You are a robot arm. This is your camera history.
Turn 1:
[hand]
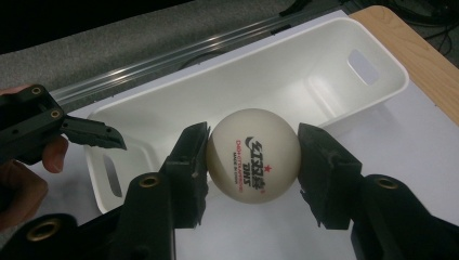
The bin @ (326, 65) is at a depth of 0.29 meters.
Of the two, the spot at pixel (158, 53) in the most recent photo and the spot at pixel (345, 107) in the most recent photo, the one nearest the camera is the spot at pixel (345, 107) in the most recent photo.
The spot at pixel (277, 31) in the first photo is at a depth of 1.23 meters.
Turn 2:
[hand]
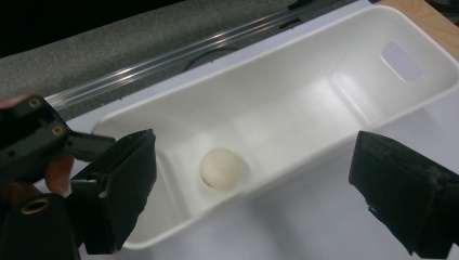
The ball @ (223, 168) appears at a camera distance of 0.25 meters.
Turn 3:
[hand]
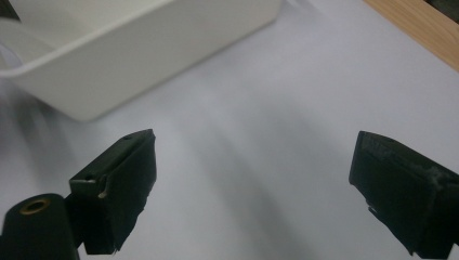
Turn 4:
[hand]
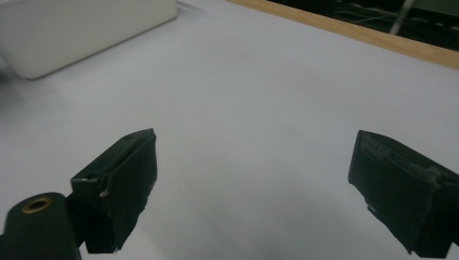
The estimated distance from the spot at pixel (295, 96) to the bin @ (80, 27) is 0.30 meters.
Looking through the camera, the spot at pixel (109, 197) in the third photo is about 0.06 meters away.
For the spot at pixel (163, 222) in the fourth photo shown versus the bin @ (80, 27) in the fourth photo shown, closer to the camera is the spot at pixel (163, 222) in the fourth photo shown.
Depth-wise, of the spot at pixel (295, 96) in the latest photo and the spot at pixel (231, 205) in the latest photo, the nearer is the spot at pixel (231, 205) in the latest photo.
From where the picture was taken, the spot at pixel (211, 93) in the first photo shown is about 0.25 meters away.
